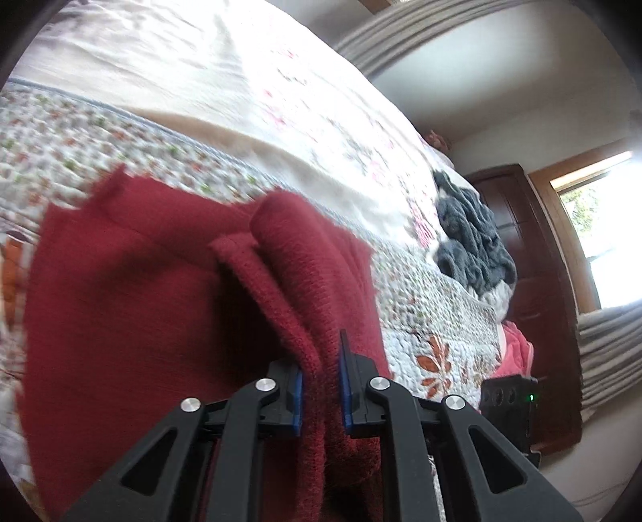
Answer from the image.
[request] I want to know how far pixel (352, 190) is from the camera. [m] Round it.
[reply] 0.41 m
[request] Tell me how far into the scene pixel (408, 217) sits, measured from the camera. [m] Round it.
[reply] 0.55 m
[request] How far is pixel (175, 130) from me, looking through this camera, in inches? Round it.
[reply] 8 in
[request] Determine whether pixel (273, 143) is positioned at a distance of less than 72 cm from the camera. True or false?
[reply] true
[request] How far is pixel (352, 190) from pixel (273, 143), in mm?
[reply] 168 mm
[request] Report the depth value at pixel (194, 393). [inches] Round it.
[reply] 5 in
